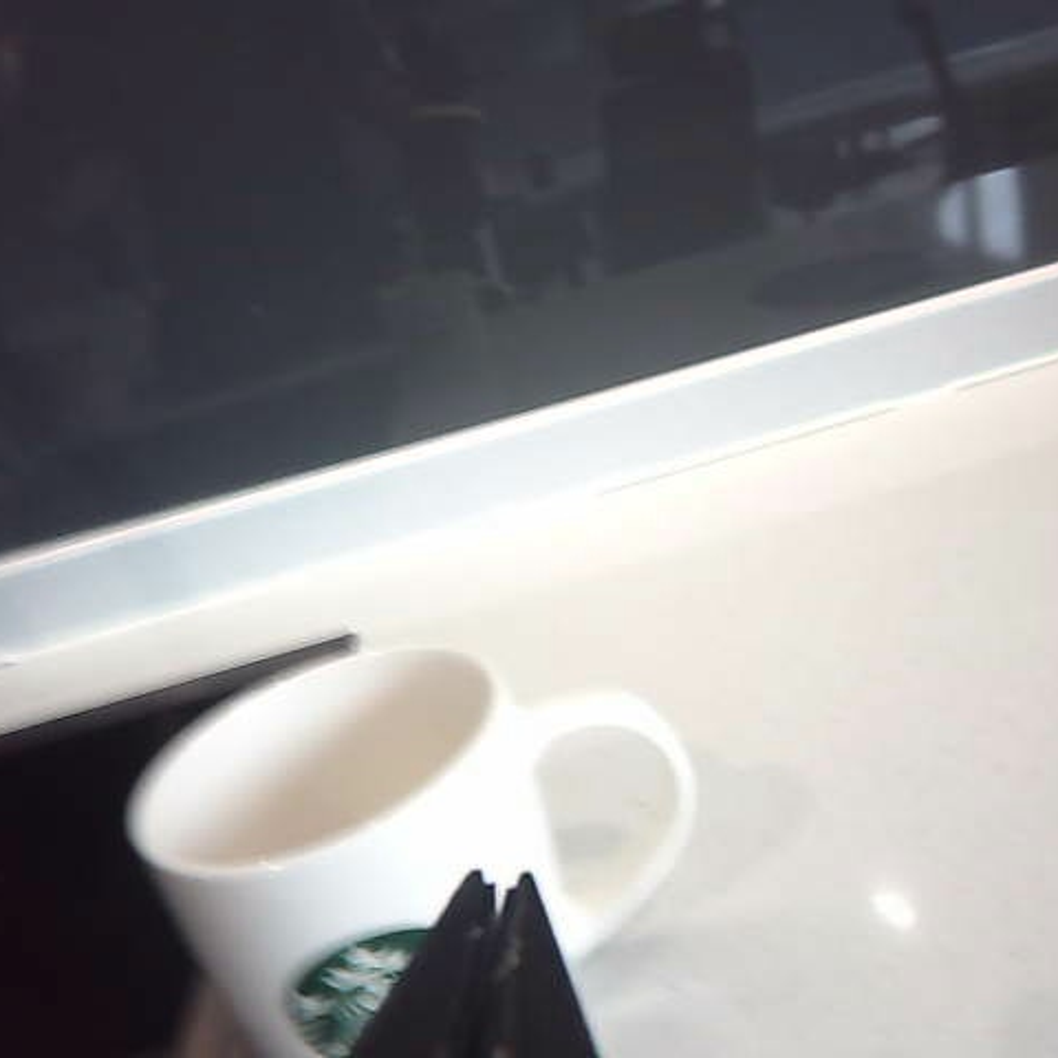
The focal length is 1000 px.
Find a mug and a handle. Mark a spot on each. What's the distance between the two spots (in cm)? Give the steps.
Mug: pixel (261, 876), depth ≈ 20.1 cm
Handle: pixel (583, 924), depth ≈ 27.3 cm
Gap in the image plane ≈ 7.4 cm
Depth gap = 27.3 − 20.1 = 7.2 cm
Straight-line distance = √(gap in the image plane² + depth gap²) = √(7.4² + 7.2²) = 10.3 cm
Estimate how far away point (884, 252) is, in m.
0.603
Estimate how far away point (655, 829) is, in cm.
30.4
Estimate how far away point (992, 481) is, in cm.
47.7
